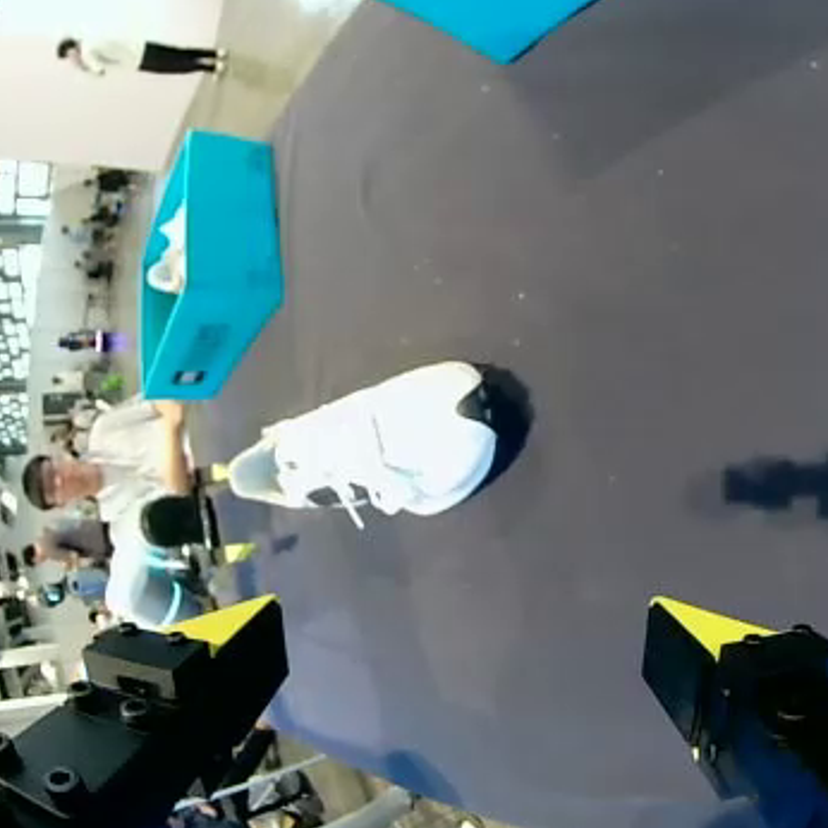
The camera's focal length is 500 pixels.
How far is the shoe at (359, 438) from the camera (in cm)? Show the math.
Real span ≈ 9.1 cm
Edges: (344, 398), (388, 512)
Span in pixels = √((388 - 344)² + (512 - 398)²) = 122 px
Depth = focal length × real span / span in pixels = 500 × 9.1 / 122 = 37.3 cm
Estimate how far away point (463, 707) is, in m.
0.413
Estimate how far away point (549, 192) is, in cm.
32.5
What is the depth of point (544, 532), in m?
0.344
